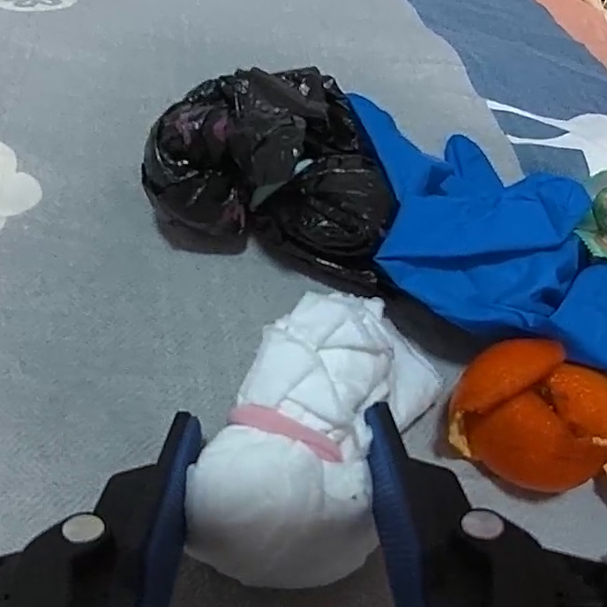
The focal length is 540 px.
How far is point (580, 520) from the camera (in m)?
0.13
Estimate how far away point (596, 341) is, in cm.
12.9
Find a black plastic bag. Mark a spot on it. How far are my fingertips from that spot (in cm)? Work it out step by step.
Where the fingertips would meet: at (277, 433), depth ≈ 13.1 cm
Black plastic bag: at (266, 153), depth ≈ 14.6 cm
Ahead = object depth − fingertip depth = 14.6 − 13.1 = 1.5 cm
Right of the fingertips ≈ -0.3 cm
Down from the fingertips ≈ -7.3 cm
Distance = √(ahead² + right² + down²) = √(1.5² + (-0.3)² + (-7.3)²) = 7.5 cm
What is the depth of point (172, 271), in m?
0.16
